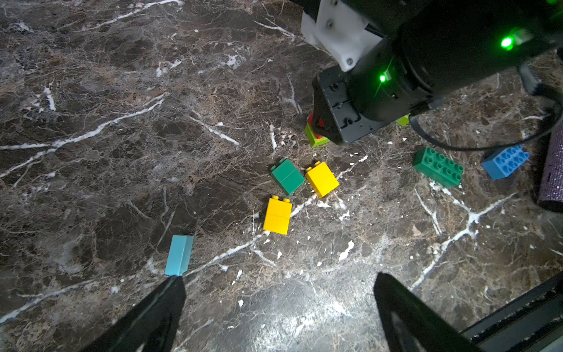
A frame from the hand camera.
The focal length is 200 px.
Operator: Which side of the gripper, from the camera's view, would a correct description put the blue brick near (x=507, y=159) on, left or right?
Robot: right
Operator: Is a leftward sweep from the image centre the one that risks meeting the blue brick near (x=507, y=159)?
Robot: no
